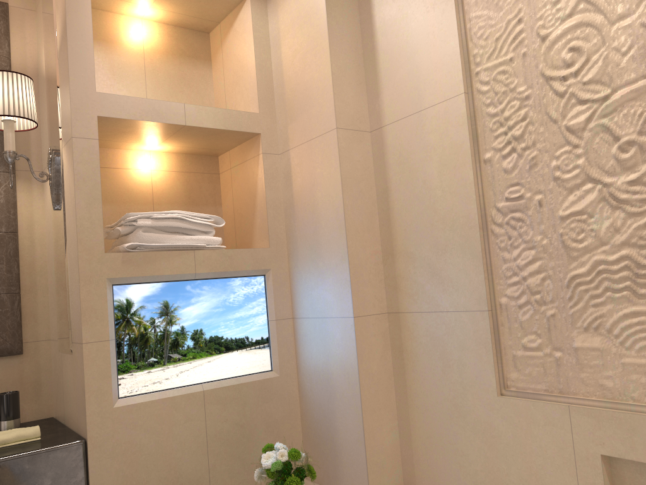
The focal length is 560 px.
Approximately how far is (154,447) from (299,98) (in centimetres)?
130

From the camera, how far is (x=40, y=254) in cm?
210

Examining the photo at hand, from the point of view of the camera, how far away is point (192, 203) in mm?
2361

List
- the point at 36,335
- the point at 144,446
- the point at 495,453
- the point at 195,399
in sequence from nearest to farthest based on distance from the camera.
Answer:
1. the point at 495,453
2. the point at 144,446
3. the point at 195,399
4. the point at 36,335

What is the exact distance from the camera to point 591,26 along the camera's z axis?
4.48 feet

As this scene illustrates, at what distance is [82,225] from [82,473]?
738mm

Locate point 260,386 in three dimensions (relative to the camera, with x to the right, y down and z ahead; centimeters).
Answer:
(-23, 52, 203)

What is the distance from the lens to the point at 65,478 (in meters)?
1.62

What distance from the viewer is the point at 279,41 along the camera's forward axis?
2179 mm

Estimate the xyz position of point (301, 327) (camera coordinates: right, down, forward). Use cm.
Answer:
(-8, 32, 210)

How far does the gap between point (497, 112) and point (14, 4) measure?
6.10 feet

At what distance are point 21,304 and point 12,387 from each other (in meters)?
0.29

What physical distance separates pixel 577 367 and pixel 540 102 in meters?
0.69

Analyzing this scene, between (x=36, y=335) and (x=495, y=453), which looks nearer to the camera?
(x=495, y=453)

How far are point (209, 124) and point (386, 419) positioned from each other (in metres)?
1.21

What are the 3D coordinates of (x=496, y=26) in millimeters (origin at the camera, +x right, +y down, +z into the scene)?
(492, -611, 1583)

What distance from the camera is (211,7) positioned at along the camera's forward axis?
2283mm

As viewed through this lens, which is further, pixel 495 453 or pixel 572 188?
pixel 495 453

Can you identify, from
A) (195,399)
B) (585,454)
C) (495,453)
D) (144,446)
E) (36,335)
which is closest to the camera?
(585,454)

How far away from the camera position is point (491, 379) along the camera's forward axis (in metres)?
1.59

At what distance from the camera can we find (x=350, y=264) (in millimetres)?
1863

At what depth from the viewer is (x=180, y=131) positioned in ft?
6.71

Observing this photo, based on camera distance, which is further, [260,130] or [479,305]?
[260,130]
